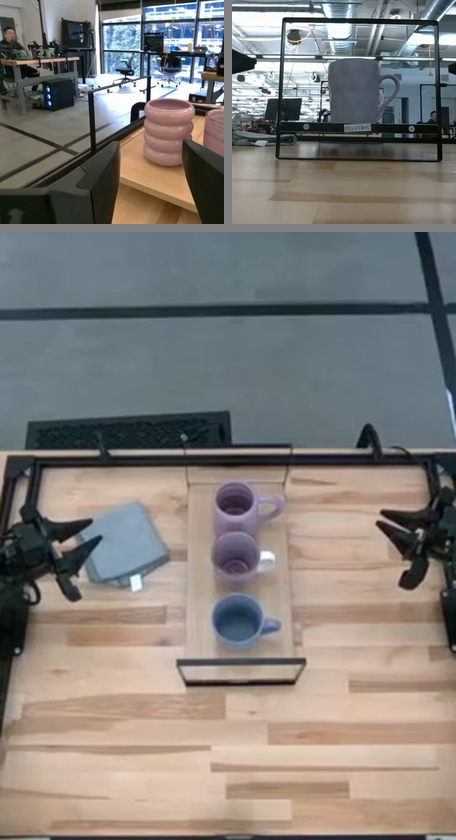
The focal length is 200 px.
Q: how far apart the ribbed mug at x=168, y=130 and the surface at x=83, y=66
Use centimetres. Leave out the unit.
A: 358
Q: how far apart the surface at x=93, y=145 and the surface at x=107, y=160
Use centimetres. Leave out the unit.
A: 27
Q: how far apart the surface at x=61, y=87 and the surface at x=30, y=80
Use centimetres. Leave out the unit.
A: 44
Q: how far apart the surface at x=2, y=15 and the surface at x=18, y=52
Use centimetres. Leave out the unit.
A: 211
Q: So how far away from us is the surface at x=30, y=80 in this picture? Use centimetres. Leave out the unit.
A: 291
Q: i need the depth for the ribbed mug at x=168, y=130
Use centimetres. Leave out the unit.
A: 32
